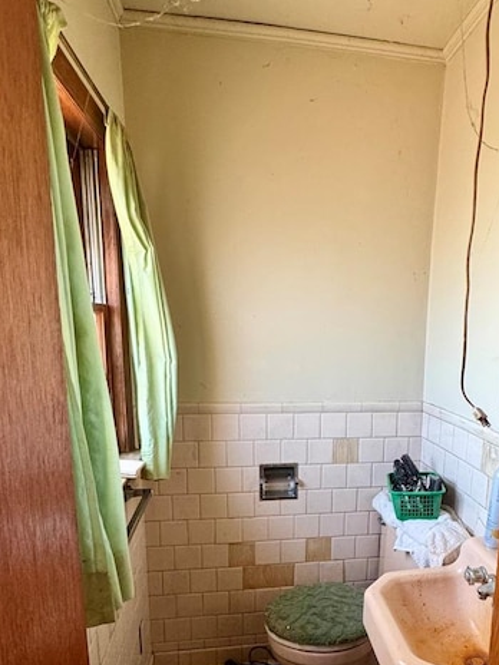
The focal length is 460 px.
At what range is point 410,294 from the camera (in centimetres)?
198

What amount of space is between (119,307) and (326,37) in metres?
1.27

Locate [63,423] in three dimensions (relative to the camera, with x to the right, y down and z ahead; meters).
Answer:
(-0.23, 0.13, 0.63)

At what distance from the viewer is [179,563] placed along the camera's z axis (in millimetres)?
1938

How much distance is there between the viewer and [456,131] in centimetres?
183

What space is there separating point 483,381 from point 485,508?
43cm

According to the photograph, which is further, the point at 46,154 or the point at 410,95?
the point at 410,95

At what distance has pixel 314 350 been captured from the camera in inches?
78.0

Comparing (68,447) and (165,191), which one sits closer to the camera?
(68,447)

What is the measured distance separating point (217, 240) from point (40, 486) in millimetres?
1529

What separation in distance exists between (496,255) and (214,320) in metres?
1.09

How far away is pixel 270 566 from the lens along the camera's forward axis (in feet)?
6.36

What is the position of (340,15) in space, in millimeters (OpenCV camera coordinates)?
(351, -1078, 1837)

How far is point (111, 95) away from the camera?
1840mm

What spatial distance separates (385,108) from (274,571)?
2.00 m

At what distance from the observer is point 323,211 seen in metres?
1.98

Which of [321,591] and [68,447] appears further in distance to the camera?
[321,591]

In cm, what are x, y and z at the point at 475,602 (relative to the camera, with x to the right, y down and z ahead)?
(63, 76, 110)

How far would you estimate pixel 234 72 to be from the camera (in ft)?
6.55

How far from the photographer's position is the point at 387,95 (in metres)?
1.98

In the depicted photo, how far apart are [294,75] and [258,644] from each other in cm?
239

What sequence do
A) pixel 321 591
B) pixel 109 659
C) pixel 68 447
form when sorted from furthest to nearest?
pixel 321 591
pixel 109 659
pixel 68 447

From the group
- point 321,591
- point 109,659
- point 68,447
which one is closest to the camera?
point 68,447
